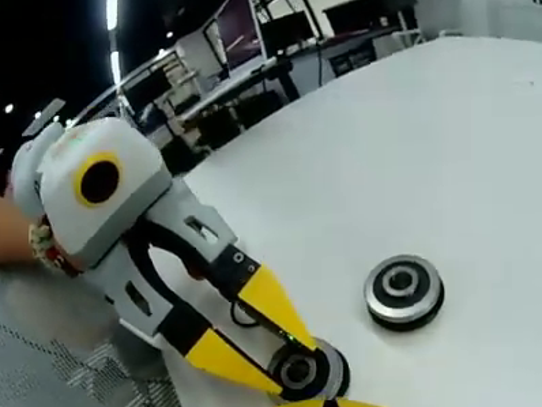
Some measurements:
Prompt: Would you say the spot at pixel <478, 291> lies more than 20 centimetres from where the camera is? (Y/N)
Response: N

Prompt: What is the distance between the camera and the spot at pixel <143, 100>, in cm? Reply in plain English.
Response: The z-distance from the camera to the spot at pixel <143, 100> is 317 centimetres.

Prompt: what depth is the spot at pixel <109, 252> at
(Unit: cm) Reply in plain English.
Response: From the viewpoint of this photo, the spot at pixel <109, 252> is 15 centimetres away.

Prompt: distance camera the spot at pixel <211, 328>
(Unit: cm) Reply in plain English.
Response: The range from the camera to the spot at pixel <211, 328> is 13 centimetres.

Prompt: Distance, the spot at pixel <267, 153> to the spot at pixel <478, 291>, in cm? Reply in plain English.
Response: Going straight from the spot at pixel <267, 153> to the spot at pixel <478, 291> covers 37 centimetres.

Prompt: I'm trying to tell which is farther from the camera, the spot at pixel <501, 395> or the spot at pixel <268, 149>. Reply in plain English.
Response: Measured from the camera, the farther of the spot at pixel <501, 395> and the spot at pixel <268, 149> is the spot at pixel <268, 149>.

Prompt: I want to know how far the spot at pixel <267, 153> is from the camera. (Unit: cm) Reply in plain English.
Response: Measured from the camera, the spot at pixel <267, 153> is 45 centimetres away.

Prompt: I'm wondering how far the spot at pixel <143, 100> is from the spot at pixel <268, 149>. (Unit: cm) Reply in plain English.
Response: Measured point to point, the spot at pixel <268, 149> and the spot at pixel <143, 100> are 338 centimetres apart.

